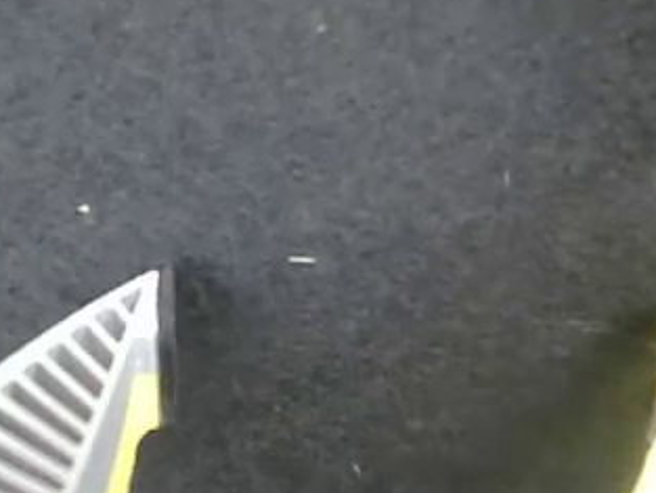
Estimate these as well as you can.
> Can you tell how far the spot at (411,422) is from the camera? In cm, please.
12.8
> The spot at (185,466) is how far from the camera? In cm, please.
12.7
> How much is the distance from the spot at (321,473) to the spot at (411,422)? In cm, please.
1.4
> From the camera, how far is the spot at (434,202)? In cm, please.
11.8
